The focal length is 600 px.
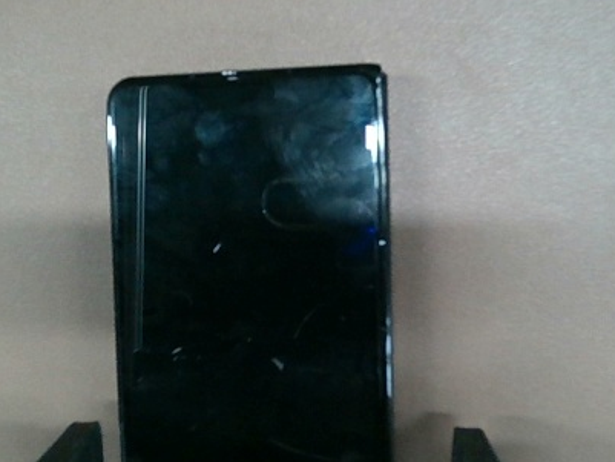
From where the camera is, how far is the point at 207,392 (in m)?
0.144

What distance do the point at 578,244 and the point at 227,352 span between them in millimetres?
92

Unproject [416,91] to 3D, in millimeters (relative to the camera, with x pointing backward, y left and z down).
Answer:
(-152, -28, -36)

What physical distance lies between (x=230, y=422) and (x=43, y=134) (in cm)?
9.4

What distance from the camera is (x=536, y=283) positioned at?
0.498 ft

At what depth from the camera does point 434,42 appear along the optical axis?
0.150 m

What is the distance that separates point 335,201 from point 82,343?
0.088 meters

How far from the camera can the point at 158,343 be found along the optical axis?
14.6cm

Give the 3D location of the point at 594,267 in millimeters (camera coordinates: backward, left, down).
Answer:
(-149, -73, 9)

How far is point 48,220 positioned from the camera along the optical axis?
0.168 metres

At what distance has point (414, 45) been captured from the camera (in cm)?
15.1

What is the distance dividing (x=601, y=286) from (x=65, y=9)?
16.1 cm

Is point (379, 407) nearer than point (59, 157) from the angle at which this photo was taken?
Yes

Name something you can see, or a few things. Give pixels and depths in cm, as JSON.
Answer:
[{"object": "long black phone", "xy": [249, 329], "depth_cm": 14.1}]

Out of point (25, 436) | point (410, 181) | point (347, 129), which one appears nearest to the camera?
point (347, 129)

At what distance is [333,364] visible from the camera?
0.138m

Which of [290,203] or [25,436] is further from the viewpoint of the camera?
[25,436]

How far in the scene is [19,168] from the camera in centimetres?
16.8
